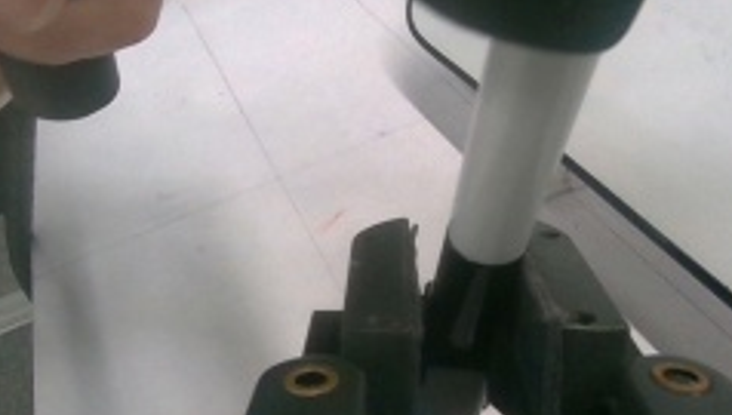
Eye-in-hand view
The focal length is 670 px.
- Depth order question: does the surface at (681, 161) come after the surface at (161, 170) going away from the camera? Write 1 for yes and 0 for no.
- 0
- The surface at (247, 244) to the surface at (161, 170), how far?
- around 7.6 centimetres
- Please report the distance between the lens and the surface at (309, 50).
- around 37.3 centimetres
- What depth would a depth sensor at the camera report for the surface at (247, 244)?
- around 26.3 centimetres
- Say whether the surface at (389, 176) sits closer to the lens than the surface at (207, 90) does. Write 1 for yes and 0 for no.
- 1
